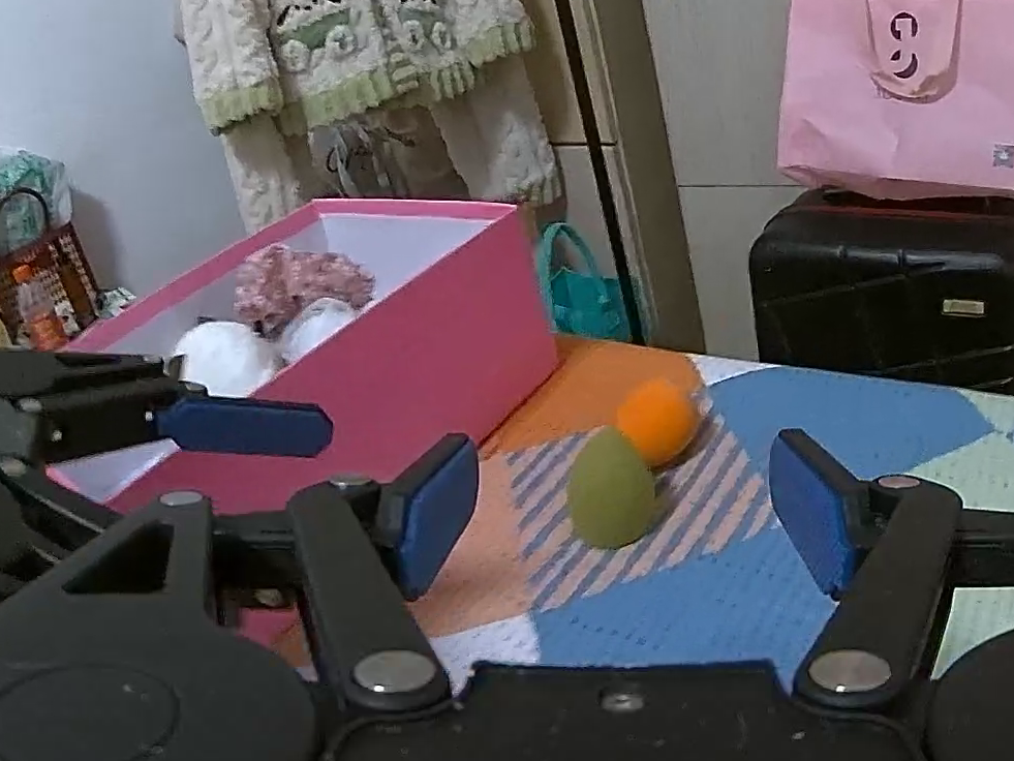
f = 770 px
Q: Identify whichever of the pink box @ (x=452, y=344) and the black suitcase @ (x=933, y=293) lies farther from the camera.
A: Looks like the black suitcase.
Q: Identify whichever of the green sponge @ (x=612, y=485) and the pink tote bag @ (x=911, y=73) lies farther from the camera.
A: Looks like the pink tote bag.
